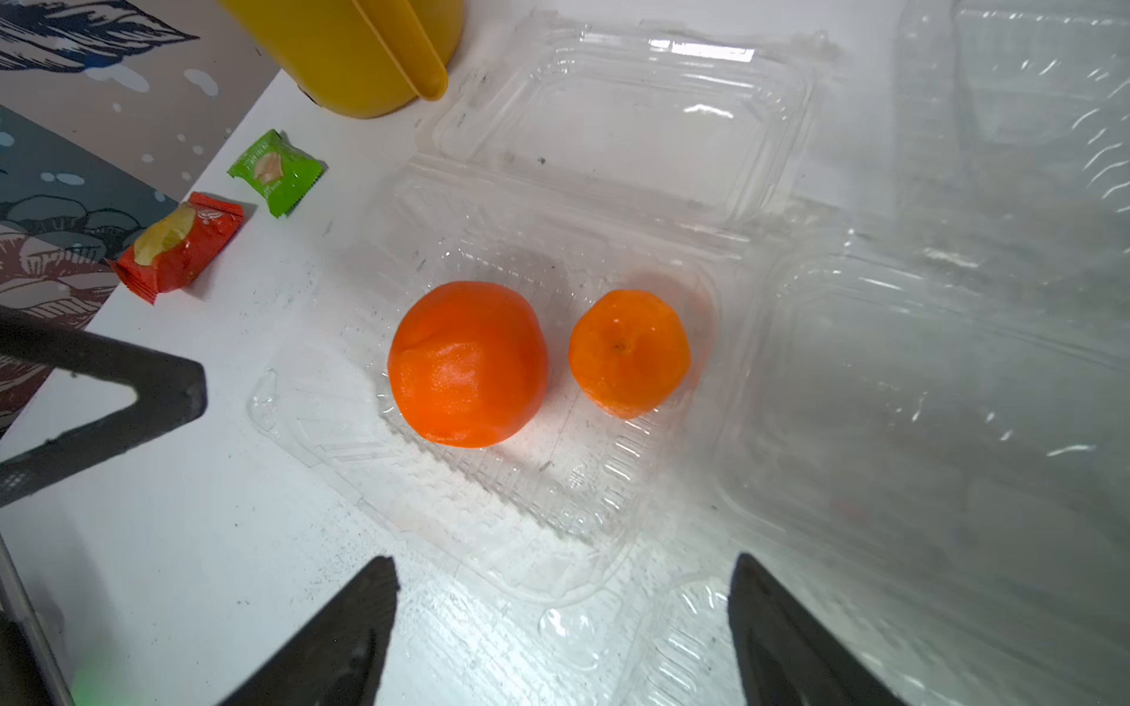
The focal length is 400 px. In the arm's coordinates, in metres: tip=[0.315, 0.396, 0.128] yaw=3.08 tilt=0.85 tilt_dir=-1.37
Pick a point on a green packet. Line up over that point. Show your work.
Green packet: pixel (280, 172)
Going straight down, the gripper lands at: (626, 537)
Gap right in the picture ≈ -0.272 m
Gap up in the picture ≈ 0.252 m
Picture right, in the arm's axes = (cos(yaw), sin(yaw)) = (cos(3.08), sin(3.08)) = (-0.998, 0.062)
Picture up, in the arm's axes = (-sin(yaw), cos(yaw)) = (-0.062, -0.998)
Move = gap right × picture right + gap up × picture up = -0.272 × (-0.998, 0.062) + 0.252 × (-0.062, -0.998) = (0.256, -0.268) m
Target = tip + move = (0.315, 0.396) + (0.256, -0.268) = (0.571, 0.128) m
Length of the move = √(0.256² + (-0.268)²) = 0.371 m
Lined up before moving (within 0.02 m)? 0.371 ≥ 0.02, so no
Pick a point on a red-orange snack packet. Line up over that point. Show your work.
Red-orange snack packet: pixel (178, 246)
Going straight down, the gripper lands at: (626, 537)
Gap right in the picture ≈ -0.343 m
Gap up in the picture ≈ 0.190 m
Picture right, in the arm's axes = (cos(yaw), sin(yaw)) = (cos(3.08), sin(3.08)) = (-0.998, 0.062)
Picture up, in the arm's axes = (-sin(yaw), cos(yaw)) = (-0.062, -0.998)
Move = gap right × picture right + gap up × picture up = -0.343 × (-0.998, 0.062) + 0.190 × (-0.062, -0.998) = (0.331, -0.211) m
Target = tip + move = (0.315, 0.396) + (0.331, -0.211) = (0.646, 0.185) m
Length of the move = √(0.331² + (-0.211)²) = 0.393 m
Lined up before moving (within 0.02 m)? 0.393 ≥ 0.02, so no
